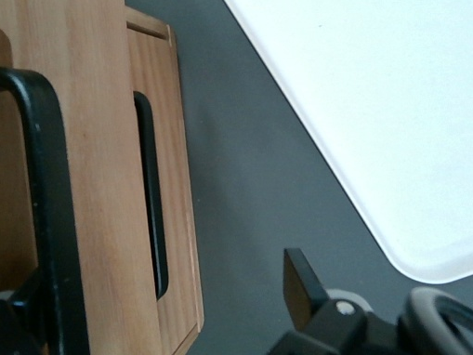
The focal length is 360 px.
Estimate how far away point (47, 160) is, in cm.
12.1
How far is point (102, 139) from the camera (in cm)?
20.3
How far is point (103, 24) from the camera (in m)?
0.22
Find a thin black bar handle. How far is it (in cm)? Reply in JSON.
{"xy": [34, 94], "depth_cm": 12.4}
